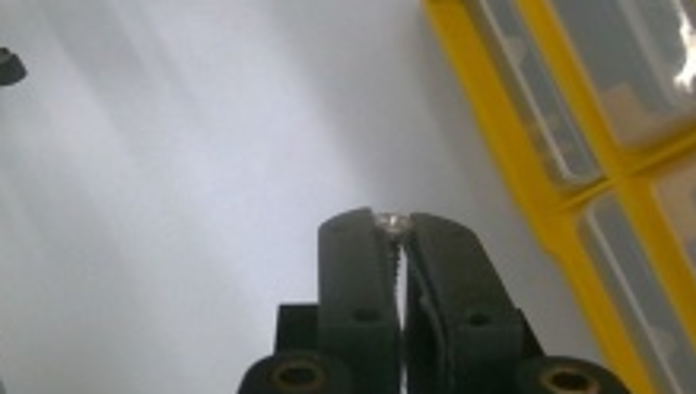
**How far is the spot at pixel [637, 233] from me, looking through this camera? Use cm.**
24.8 centimetres.

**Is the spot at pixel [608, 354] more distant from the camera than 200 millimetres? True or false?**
True.

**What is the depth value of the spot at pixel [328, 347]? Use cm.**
7.7 centimetres.

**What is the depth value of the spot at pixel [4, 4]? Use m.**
0.381 metres.

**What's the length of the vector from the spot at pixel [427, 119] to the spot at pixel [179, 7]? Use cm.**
14.8 centimetres.

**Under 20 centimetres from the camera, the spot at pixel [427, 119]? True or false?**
False.

